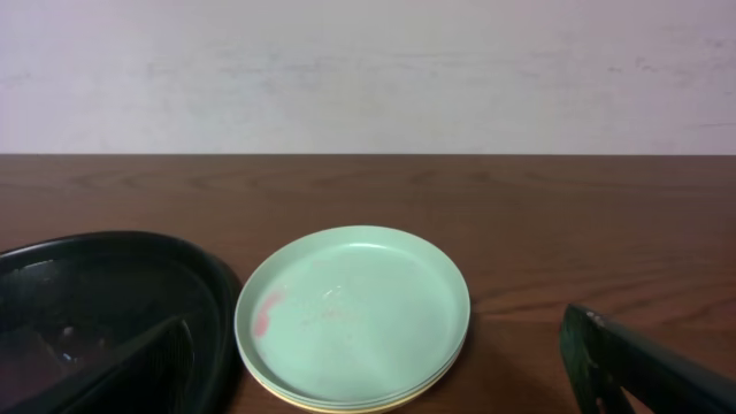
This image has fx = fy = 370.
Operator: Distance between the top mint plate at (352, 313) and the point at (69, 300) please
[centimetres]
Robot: 26.9
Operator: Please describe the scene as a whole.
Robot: A stack of round, pale mint-green plates rests on a brown wood-grain surface, and the top plate bears a pinkish mark. A black object with a curved rim is partly visible at the left, and a plain, pale wall stands in the background. Two dark gripper fingers extend into view from the lower left and lower right.
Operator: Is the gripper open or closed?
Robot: The gripper is open.
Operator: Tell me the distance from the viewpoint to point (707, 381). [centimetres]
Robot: 5.8
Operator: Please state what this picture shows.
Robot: The picture shows a small stack of round, pale green plates on a brown wood-grain surface, with a black, round-edged object to the left and two dark gripper fingers in the foreground.
